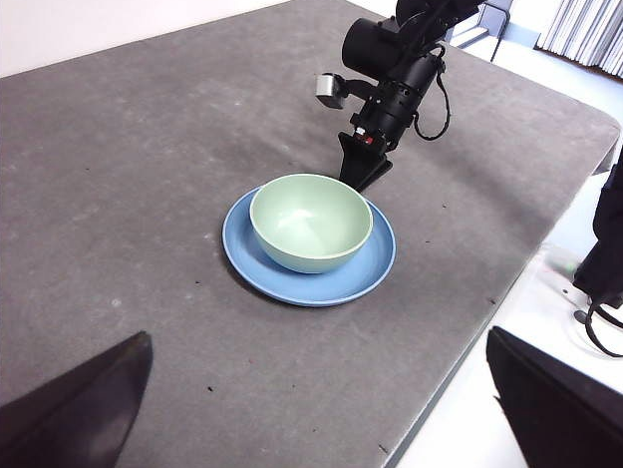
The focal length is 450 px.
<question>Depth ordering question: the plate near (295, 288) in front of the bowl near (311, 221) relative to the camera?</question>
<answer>yes</answer>
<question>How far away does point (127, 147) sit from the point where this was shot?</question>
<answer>around 64.2cm</answer>
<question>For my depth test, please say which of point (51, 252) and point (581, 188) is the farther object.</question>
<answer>point (581, 188)</answer>
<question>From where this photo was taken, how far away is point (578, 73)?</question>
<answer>around 294.5cm</answer>
